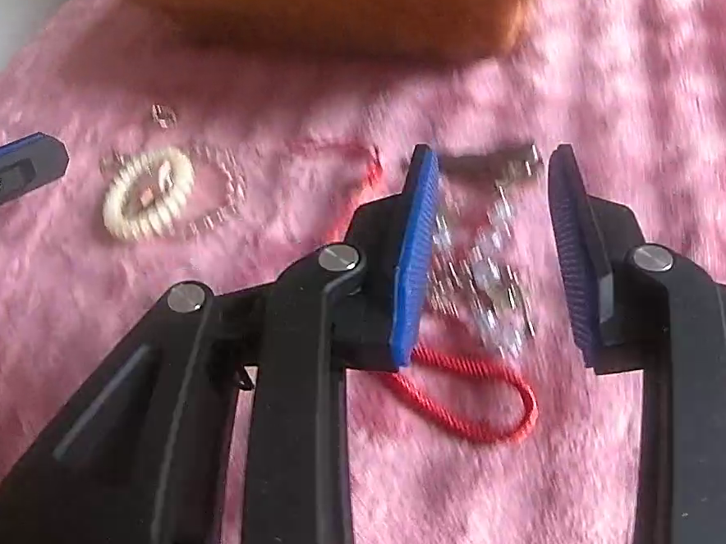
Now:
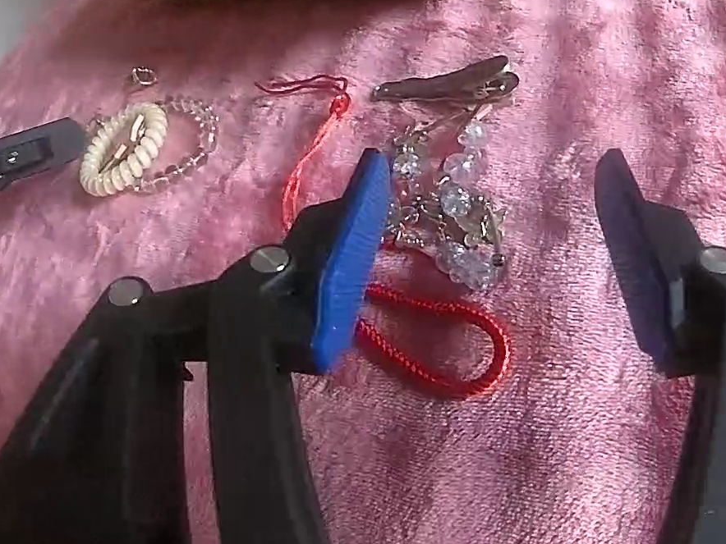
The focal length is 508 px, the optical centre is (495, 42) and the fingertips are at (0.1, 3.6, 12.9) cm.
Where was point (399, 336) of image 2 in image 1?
[436, 392]
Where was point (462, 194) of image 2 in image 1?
[492, 267]
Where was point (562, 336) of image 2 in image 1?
[580, 392]
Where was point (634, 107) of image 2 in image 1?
[646, 193]
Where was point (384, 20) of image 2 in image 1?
[411, 86]
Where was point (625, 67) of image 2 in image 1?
[639, 153]
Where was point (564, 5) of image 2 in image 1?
[584, 88]
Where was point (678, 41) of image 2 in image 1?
[687, 129]
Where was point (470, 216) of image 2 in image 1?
[499, 287]
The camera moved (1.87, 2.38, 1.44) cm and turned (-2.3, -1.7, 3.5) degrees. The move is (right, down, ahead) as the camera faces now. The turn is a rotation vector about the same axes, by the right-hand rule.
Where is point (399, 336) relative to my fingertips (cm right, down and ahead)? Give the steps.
In image 1: (436, 392)
Lens distortion: too large to triangulate
Estimated depth ≈ 12.2 cm
Right of the camera ≈ -2.7 cm
Down from the camera ≈ 8.2 cm
Offset = (right, down, depth) - fingertips = (-2.7, 8.2, 12.2) - (0.1, 3.6, 12.9) = (-2.8, 4.6, -0.7) cm
If I closed now, would that point be between the fingertips? no
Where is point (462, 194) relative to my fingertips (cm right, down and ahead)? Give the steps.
In image 1: (492, 267)
Lens distortion: noticeable, but triangulation still works here
Without the rotation = (492, 267) rotated by (2.3, 1.7, -3.5) degrees = (520, 242)
Parallax in x = 520 - 462 = 58 px
Pixels from centre = 520 - 495 = 25 px
Depth = (focal length · move right - pixels from centre · move ahead) / parallax = (508 · 1.87 - 25 · 1.44) / 58 = (949.96 - 36) / 58 = 913.96 / 58 = 15.8 cm
Right of the camera ≈ -1.1 cm
Down from the camera ≈ 4.9 cm
Offset = (right, down, depth) - fingertips = (-1.1, 4.9, 15.8) - (0.1, 3.6, 12.9) = (-1.2, 1.3, 2.9) cm
If I closed now, would that point be between the fingertips? no
